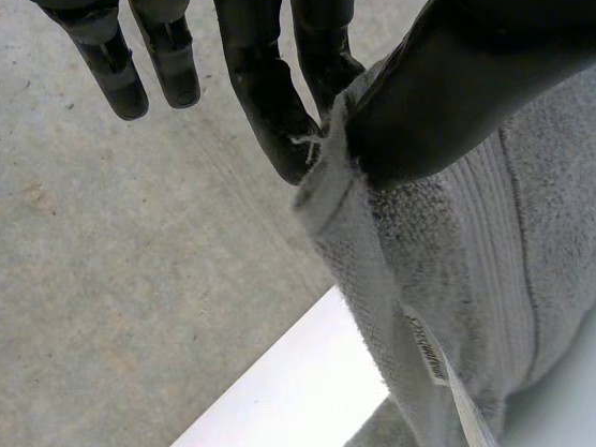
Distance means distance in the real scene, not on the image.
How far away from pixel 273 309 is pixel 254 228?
0.143 metres

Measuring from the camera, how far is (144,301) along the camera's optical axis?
0.643 m

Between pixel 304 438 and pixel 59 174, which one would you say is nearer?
pixel 304 438

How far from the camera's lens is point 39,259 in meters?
0.593

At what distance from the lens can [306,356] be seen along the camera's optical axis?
0.599 m

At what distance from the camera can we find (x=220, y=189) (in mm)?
708

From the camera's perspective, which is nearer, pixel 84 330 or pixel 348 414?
pixel 348 414

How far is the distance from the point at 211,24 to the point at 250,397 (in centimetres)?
61.2

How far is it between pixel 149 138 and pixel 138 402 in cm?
40.3

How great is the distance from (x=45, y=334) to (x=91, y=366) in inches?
3.01

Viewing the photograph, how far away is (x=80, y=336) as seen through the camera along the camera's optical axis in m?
0.605

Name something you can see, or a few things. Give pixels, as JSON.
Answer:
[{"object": "label", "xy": [431, 358]}]

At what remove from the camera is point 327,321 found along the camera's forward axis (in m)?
0.659

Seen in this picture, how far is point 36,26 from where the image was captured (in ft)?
2.030

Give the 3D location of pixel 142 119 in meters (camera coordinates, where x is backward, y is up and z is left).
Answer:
(-0.666, 0.164, 0.245)

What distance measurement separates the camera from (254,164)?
738mm

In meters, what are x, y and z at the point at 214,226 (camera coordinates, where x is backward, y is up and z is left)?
(-0.699, -0.006, 0.137)

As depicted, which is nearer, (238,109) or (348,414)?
(348,414)
